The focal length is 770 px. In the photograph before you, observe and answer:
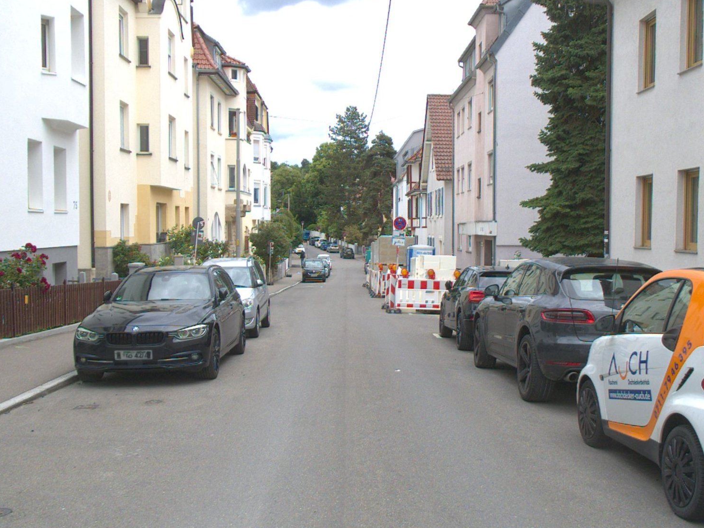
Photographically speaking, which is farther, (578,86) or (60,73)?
(578,86)

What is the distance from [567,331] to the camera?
8.30 metres

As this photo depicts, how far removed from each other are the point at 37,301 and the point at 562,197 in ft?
49.5

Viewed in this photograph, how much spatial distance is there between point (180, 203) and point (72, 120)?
1542cm

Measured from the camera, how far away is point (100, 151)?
2582cm

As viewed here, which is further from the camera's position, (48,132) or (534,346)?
(48,132)

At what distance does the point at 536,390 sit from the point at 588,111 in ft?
53.4

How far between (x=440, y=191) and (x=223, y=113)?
14172 mm

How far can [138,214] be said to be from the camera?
97.1 ft

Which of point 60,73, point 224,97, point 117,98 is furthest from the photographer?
point 224,97

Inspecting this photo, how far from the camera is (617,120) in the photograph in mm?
16289

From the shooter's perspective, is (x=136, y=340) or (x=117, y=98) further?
(x=117, y=98)

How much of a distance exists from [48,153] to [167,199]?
1335 cm

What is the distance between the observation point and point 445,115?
164ft

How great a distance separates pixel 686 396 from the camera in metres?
5.06

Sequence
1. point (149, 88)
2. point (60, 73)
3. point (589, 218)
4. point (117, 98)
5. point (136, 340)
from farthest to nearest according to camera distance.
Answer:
point (149, 88), point (117, 98), point (589, 218), point (60, 73), point (136, 340)

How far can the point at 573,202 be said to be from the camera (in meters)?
22.5

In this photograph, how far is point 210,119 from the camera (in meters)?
42.0

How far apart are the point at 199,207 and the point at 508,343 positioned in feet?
109

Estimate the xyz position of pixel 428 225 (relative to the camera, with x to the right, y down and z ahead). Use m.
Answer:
(5.55, -2.68, 56.03)

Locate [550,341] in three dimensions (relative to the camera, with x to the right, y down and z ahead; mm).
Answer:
(2133, 794, 8268)

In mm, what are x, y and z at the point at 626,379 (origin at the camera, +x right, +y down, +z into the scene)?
(2169, 868, 6056)

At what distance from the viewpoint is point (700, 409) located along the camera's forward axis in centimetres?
481
